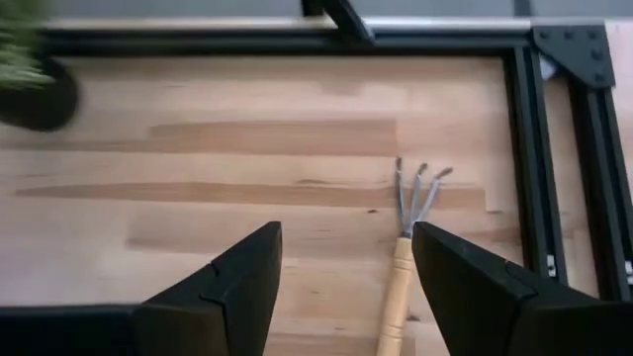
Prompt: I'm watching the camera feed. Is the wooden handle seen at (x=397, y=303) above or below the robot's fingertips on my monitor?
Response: The wooden handle seen at (x=397, y=303) appears below the robot's fingertips in the 2D image.

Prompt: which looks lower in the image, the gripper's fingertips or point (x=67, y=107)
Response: The gripper's fingertips are lower in the image.

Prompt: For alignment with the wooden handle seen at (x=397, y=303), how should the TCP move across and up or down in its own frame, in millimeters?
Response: In gripper coordinates, pointing the fingers straight at the wooden handle seen at (x=397, y=303) calls for a shift of 49 millimeters to the right and 128 millimeters down.

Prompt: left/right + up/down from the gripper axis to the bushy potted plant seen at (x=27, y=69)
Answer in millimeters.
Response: You'd move 186 millimeters to the left and 50 millimeters up.

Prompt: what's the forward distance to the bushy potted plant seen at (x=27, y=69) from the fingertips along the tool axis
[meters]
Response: 0.103 meters more.

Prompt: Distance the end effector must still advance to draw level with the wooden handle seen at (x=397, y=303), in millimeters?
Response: Approximately 109 millimeters.

